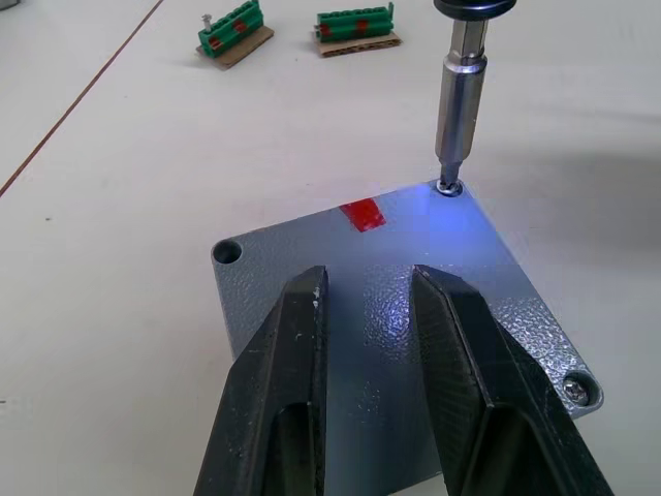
What is the depth value of the point at <84, 116>, in centimeters? Answer: 23.3 cm
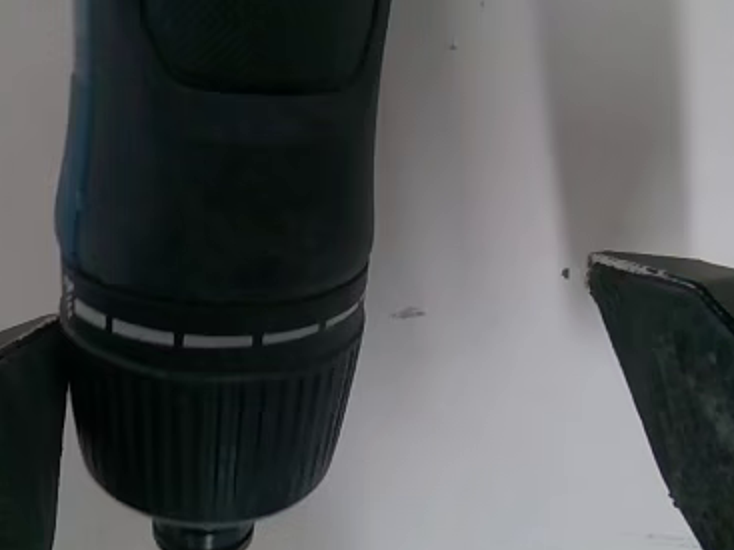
What is the depth value of the point at <265, 105>, in centimeters? Answer: 7.6 cm
